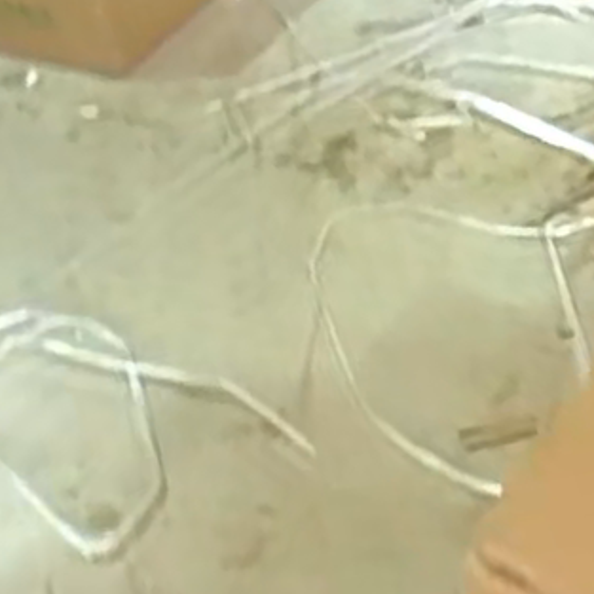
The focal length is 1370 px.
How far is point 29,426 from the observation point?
0.841m

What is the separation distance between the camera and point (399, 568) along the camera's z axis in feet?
2.462

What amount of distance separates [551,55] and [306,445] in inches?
19.00

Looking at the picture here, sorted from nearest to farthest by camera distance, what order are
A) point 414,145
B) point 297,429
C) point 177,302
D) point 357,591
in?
point 357,591 < point 297,429 < point 177,302 < point 414,145

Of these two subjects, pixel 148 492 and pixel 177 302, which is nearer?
pixel 148 492

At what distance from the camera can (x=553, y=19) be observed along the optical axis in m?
1.181

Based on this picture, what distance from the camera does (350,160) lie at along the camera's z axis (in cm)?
105.4

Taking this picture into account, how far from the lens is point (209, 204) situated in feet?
3.357

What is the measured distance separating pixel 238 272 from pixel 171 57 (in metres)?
0.310

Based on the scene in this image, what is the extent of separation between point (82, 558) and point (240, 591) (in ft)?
0.290

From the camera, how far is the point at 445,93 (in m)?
1.107

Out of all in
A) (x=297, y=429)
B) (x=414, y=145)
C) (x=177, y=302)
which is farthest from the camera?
(x=414, y=145)

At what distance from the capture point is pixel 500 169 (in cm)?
103.3

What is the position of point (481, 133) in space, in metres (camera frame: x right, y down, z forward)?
(0.145, -0.128, 1.068)

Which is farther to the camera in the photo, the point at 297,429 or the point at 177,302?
the point at 177,302

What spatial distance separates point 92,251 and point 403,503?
32.5cm

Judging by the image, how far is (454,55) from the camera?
3.783 ft

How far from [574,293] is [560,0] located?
389 millimetres

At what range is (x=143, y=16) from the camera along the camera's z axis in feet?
3.999

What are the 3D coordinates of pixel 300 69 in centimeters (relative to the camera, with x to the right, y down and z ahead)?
(0.3, -19.1, 114.2)

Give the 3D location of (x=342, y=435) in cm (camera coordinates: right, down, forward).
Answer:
(2.7, 8.1, 81.4)

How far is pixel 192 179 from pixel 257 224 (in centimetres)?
9.2
